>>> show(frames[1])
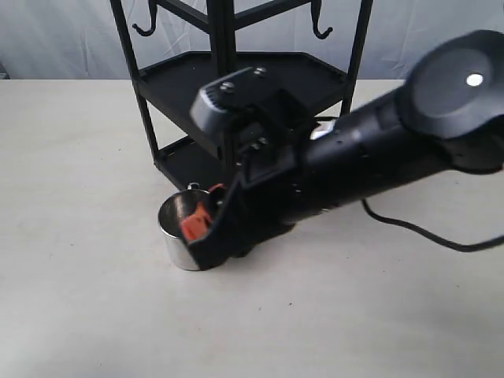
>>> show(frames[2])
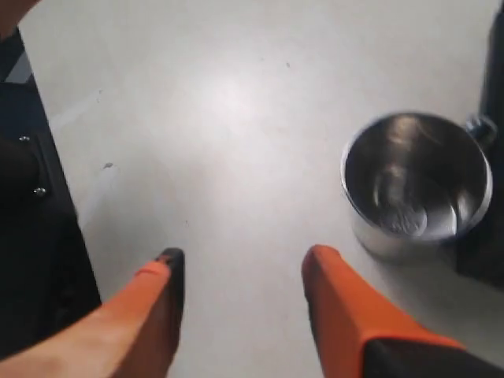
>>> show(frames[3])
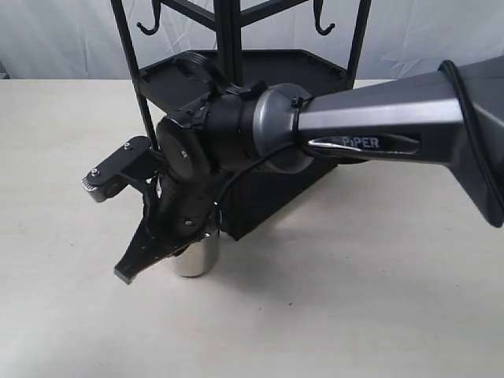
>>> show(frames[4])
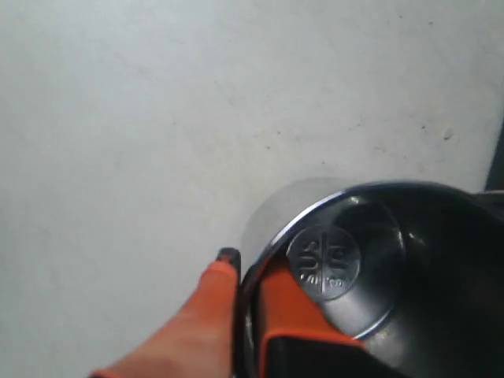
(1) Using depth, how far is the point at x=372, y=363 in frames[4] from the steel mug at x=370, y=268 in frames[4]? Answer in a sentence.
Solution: The segment joining the point at x=372, y=363 in frames[4] and the steel mug at x=370, y=268 in frames[4] has a length of 8.9 centimetres.
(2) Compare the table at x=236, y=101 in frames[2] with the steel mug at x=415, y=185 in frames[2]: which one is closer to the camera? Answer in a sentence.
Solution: Between the table at x=236, y=101 in frames[2] and the steel mug at x=415, y=185 in frames[2], the one more in the foreground is the steel mug.
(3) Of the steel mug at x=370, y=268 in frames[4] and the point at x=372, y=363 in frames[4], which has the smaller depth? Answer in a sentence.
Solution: Comparing the steel mug at x=370, y=268 in frames[4] and the point at x=372, y=363 in frames[4], the smaller distance from the camera belongs to the point at x=372, y=363 in frames[4].
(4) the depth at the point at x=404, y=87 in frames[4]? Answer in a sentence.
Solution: The point at x=404, y=87 in frames[4] sits 18.6 centimetres from the camera.
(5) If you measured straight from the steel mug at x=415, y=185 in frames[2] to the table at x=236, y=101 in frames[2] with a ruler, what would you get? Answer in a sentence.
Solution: distance from the steel mug at x=415, y=185 in frames[2] to the table at x=236, y=101 in frames[2] is roughly 19.4 centimetres
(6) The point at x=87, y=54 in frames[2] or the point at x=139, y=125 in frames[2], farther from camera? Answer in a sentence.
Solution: Comparing how far the point at x=87, y=54 in frames[2] and the point at x=139, y=125 in frames[2] are from the camera, the farther is the point at x=87, y=54 in frames[2].
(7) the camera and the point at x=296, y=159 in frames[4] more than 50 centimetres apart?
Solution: No
